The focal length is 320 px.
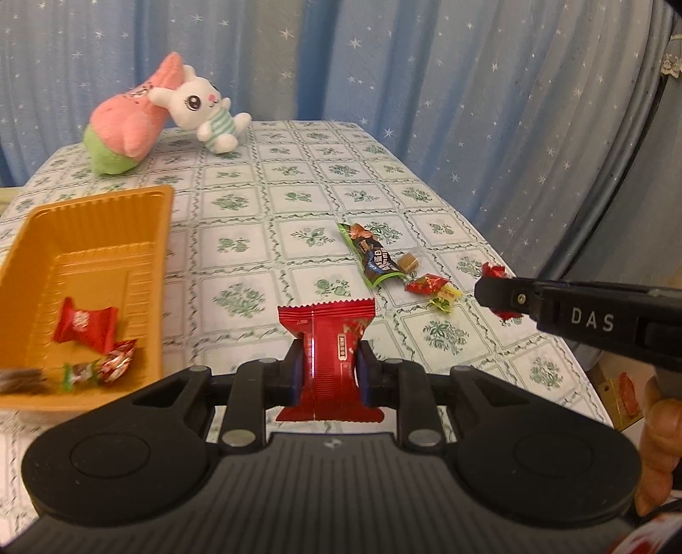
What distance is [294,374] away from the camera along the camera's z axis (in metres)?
0.10

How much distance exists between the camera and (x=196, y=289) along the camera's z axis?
0.32 meters

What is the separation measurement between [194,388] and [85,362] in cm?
25.3

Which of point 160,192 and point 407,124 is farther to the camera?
point 407,124

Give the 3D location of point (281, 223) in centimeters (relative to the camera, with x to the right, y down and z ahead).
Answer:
(-6.7, -6.0, 41.5)

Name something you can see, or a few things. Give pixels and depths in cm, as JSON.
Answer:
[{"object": "orange tray", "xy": [92, 239], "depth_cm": 32.0}, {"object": "yellow sweet", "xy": [446, 298], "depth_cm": 34.6}, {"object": "pink plush", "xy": [128, 124], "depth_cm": 39.4}, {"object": "red candy", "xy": [85, 326], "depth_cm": 22.7}, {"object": "white bunny plush", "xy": [200, 109], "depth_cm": 46.8}, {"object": "dark green-edged bar", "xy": [375, 256], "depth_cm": 37.1}]

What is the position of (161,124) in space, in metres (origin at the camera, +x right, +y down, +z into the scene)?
(-0.308, -0.261, 0.471)

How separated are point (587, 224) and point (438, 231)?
37.76 inches

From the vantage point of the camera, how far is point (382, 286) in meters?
0.36

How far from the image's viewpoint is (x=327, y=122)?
0.75m

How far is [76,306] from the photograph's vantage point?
10.55 inches

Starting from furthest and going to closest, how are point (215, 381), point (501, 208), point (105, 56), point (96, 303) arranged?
point (501, 208), point (105, 56), point (96, 303), point (215, 381)

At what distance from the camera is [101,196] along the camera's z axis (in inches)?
12.09

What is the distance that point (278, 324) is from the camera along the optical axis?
0.997 ft

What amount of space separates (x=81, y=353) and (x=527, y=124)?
124.4cm

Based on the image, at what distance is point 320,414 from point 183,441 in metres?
0.08

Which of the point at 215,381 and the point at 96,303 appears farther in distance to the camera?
the point at 96,303

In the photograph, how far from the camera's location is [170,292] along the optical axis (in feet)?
1.01
